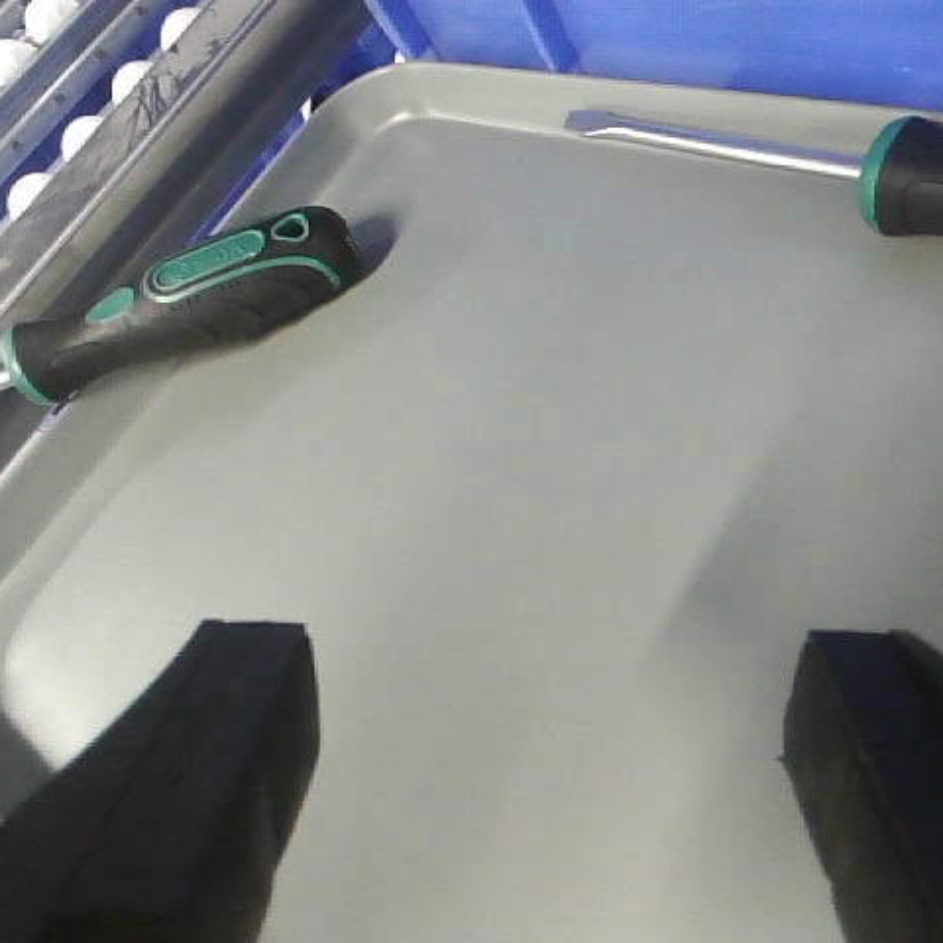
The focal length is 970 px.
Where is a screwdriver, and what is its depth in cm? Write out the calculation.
Pixel: (252, 279)
Edge pixels: (5, 367), (352, 245)
Apparent span = √((352 − 5)² + (367 − 245)²) = 368 px
Real span ≈ 10.7 cm
Depth = focal length × real span ÷ apparent span = 970 × 10.7 ÷ 368 = 28.2 cm
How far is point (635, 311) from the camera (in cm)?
25.2
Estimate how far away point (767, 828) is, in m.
0.178
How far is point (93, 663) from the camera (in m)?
0.262
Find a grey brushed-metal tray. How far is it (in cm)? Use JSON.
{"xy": [635, 423], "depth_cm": 23.4}
